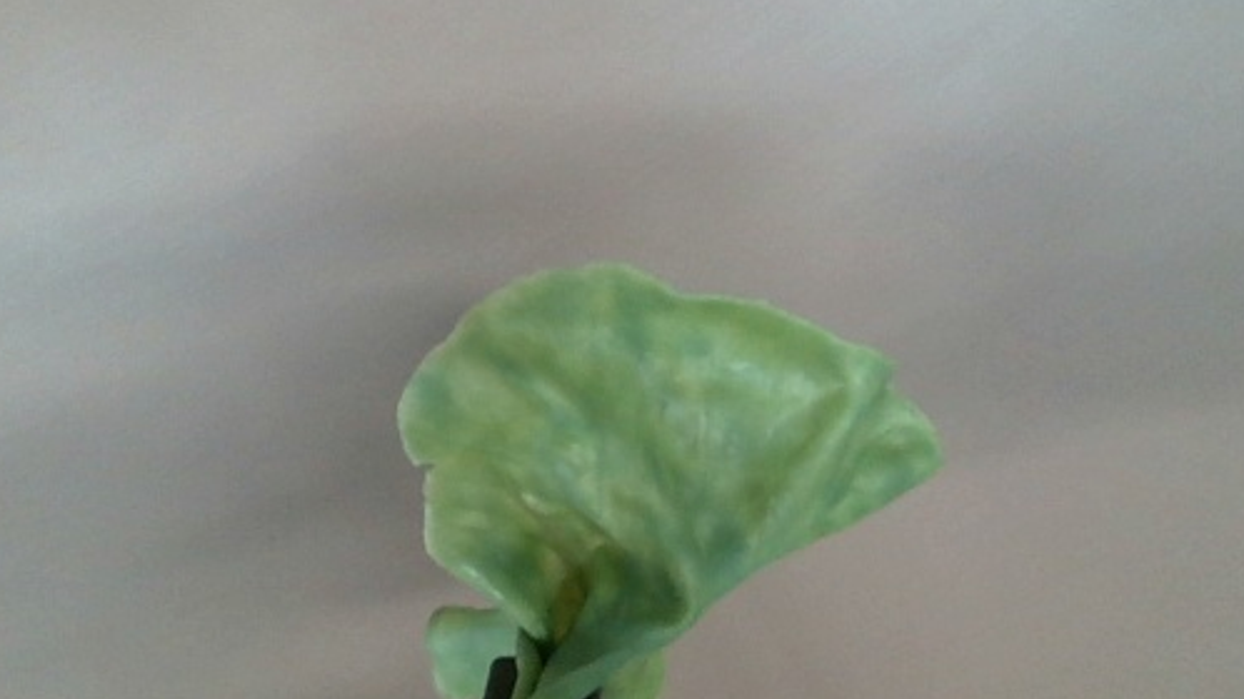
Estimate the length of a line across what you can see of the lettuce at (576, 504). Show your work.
Physical size ≈ 7.9 cm
Edge pixels: (427, 641), (783, 316)
Apparent size = √((783 − 427)² + (641 − 316)²) = 482 px
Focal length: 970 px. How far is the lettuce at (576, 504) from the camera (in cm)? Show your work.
Distance from the camera = focal length × physical size / apparent size = 970 × 7.9 / 482 = 15.9 cm
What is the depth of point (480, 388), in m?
0.152
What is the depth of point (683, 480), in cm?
14.8
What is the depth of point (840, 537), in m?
0.288
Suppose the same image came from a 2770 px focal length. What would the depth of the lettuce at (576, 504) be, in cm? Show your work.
Distance from the camera = focal length × physical size / apparent size = 2770 × 7.9 / 482 = 45.4 cm
